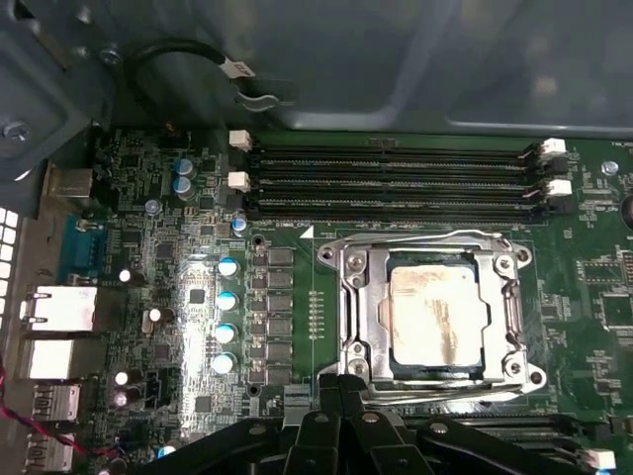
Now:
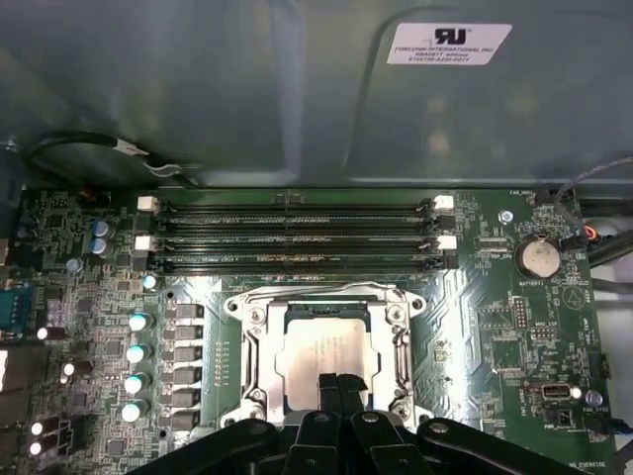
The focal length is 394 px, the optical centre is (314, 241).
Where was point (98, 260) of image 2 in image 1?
[179, 203]
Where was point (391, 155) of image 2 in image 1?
[509, 89]
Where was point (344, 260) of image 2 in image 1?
[444, 208]
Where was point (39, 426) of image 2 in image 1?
[123, 375]
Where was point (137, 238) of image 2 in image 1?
[231, 175]
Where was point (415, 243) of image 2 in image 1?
[519, 192]
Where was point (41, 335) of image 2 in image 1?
[123, 278]
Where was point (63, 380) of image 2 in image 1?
[145, 329]
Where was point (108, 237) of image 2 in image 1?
[190, 178]
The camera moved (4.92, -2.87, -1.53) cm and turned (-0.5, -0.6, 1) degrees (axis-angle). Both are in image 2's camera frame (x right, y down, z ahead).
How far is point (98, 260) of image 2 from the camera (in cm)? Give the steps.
Same point in image 1: (179, 203)
Lens distortion: small
With the camera's turn undone = (179, 203) rotated by (0.5, 0.6, -1) degrees = (183, 202)
Parallax in x = 183 - 98 = 85 px
Pixels from centre = 183 - 314 = -131 px
Depth = (focal length * move right - pixels from centre * move ahead) / parallax = (394 * 4.92 - (-131) * (-1.53)) / 85 = (1938.48 - 200.43) / 85 = 1738.05 / 85 = 20.4 cm
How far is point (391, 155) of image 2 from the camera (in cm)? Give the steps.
Same point in image 1: (509, 89)
Lens distortion: small
With the camera's turn undone = (509, 89) rotated by (0.5, 0.6, -1) degrees = (512, 81)
Parallax in x = 512 - 391 = 121 px
Pixels from centre = 512 - 314 = 198 px
Depth = (focal length * move right - pixels from centre * move ahead) / parallax = (394 * 4.92 - 198 * (-1.53)) / 121 = (1938.48 - (-302.94)) / 121 = 2241.42 / 121 = 18.5 cm
